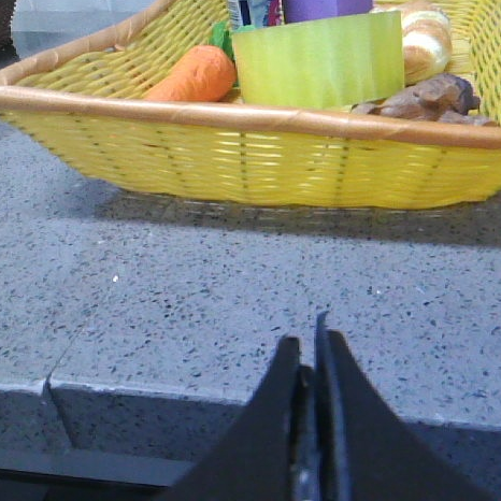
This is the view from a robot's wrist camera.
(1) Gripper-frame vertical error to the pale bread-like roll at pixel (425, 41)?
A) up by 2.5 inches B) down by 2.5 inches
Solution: A
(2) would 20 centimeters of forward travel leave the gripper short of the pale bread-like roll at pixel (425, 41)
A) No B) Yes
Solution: B
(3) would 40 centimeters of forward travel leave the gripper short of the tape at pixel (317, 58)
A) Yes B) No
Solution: B
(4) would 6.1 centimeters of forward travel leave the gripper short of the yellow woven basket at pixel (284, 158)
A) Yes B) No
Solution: A
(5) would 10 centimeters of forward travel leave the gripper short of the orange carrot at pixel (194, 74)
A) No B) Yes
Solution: B
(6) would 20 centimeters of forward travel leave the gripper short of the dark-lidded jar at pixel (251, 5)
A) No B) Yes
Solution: B
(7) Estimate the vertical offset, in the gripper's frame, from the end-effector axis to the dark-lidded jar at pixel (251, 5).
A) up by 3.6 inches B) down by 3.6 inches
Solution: A
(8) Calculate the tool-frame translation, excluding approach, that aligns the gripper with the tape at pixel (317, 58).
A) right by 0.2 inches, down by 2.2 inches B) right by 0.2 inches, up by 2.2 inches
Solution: B
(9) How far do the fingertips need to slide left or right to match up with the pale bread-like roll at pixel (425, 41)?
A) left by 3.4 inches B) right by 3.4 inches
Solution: B
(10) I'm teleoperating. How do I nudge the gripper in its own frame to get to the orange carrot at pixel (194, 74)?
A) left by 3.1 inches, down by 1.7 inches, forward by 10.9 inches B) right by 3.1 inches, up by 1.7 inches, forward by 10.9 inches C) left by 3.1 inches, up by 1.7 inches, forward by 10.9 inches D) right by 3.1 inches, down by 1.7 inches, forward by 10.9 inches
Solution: C
